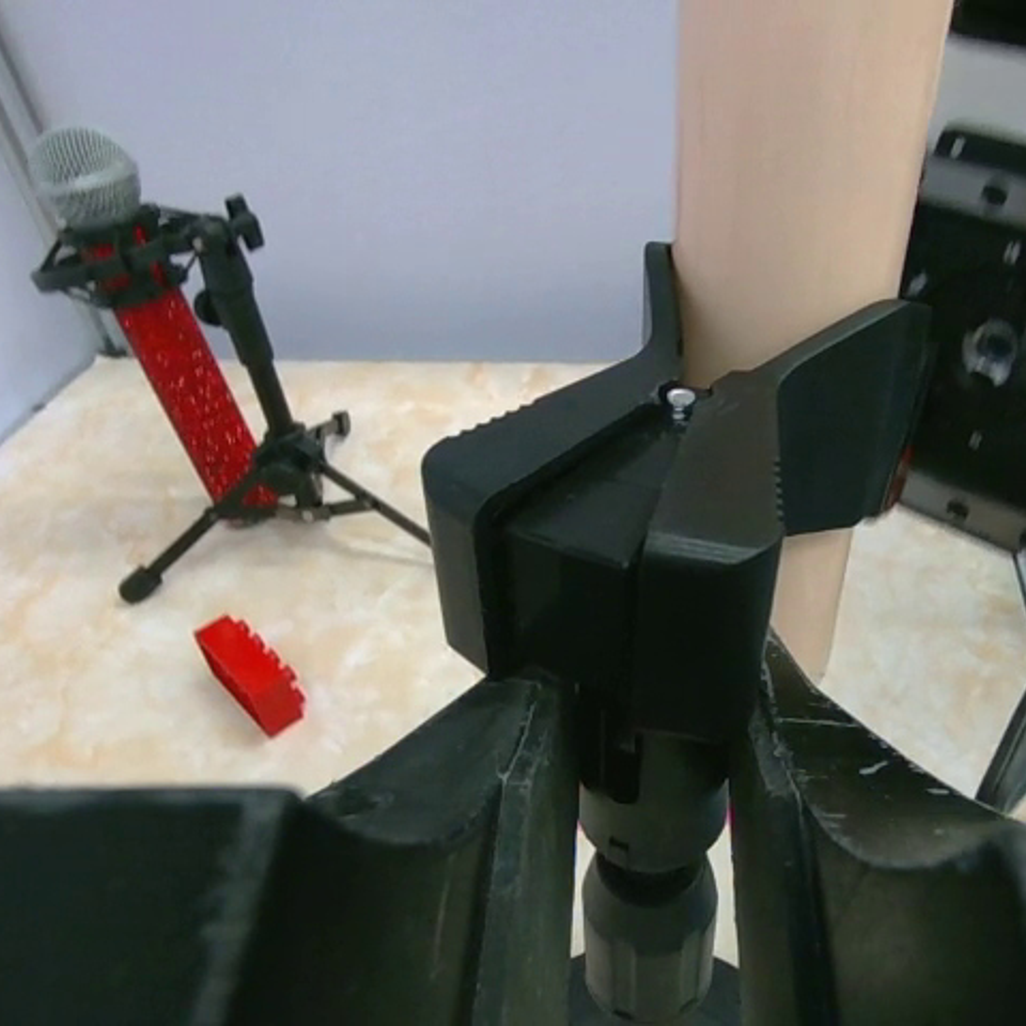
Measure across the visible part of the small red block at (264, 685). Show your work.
True size ~ 6.8 cm
Edge pixels: (208, 624), (296, 720)
Apparent size = sqrt((296 - 208)**2 + (720 - 624)**2) = 130 px
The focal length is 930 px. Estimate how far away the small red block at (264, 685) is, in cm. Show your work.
Distance = focal length * true size / apparent size = 930 * 6.8 / 130 = 48.6 cm
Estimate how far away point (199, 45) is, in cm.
66.9
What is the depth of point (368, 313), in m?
0.796
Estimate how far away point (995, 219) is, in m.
0.204
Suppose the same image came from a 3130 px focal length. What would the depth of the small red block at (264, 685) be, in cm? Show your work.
Distance = focal length * true size / apparent size = 3130 * 6.8 / 130 = 163.7 cm
